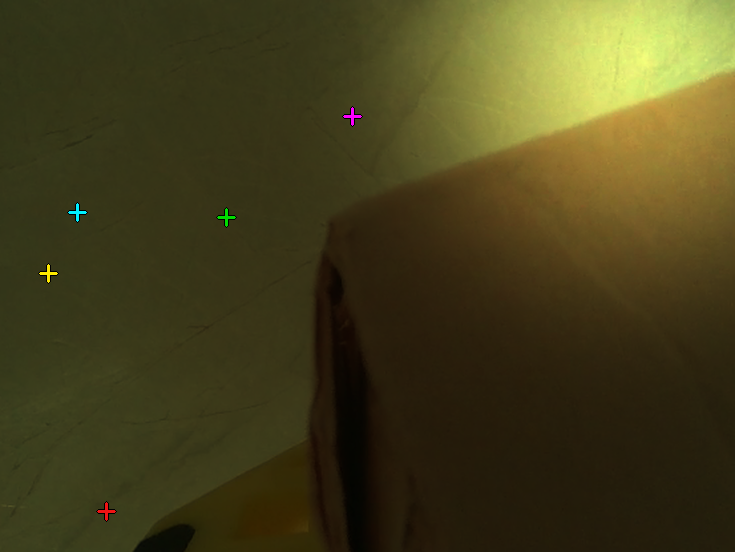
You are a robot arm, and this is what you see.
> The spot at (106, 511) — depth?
~200 mm
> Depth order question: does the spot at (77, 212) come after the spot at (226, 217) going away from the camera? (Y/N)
N
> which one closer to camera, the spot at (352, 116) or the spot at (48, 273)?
the spot at (48, 273)
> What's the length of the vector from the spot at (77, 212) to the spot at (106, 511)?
~119 mm
